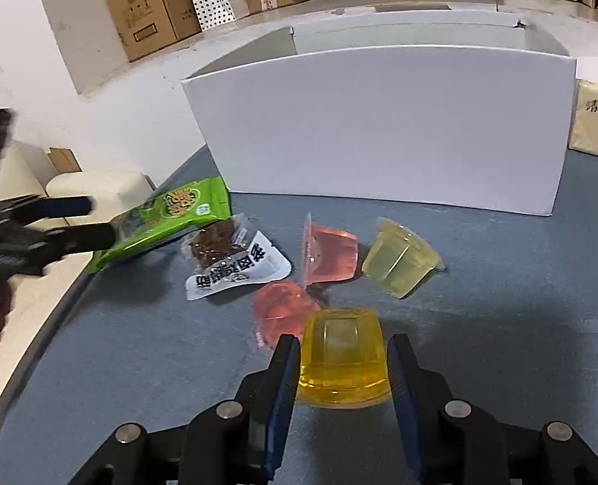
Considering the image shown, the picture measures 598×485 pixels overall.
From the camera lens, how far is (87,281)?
293mm

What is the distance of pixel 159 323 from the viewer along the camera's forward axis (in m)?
0.227

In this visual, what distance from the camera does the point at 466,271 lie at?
189 mm

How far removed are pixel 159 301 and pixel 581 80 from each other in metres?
0.399

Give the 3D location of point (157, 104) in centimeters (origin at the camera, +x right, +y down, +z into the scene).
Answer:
(-28.4, -27.1, 59.6)

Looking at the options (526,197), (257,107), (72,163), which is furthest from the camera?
(72,163)

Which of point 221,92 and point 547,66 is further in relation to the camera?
point 221,92

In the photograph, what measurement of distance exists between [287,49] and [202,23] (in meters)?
0.499

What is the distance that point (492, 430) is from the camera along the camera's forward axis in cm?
5.8

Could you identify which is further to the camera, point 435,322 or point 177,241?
point 177,241

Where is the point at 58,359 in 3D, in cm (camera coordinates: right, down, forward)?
(-21.1, 9.5, 22.9)

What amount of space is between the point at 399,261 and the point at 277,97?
141 millimetres

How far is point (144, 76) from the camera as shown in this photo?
55.9 cm

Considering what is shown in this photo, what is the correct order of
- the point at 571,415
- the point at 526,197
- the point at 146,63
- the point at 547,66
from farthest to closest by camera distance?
the point at 146,63 > the point at 526,197 > the point at 547,66 > the point at 571,415

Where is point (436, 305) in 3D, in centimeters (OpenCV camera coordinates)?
(7.7, 3.6, 17.9)

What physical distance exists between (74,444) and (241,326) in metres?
0.154

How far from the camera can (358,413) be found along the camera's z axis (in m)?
0.149

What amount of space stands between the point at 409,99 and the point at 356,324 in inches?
5.65

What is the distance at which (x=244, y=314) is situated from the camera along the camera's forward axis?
0.213m

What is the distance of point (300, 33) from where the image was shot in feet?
1.222

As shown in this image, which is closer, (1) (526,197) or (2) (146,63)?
(1) (526,197)

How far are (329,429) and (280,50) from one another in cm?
39.0

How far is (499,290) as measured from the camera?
172mm
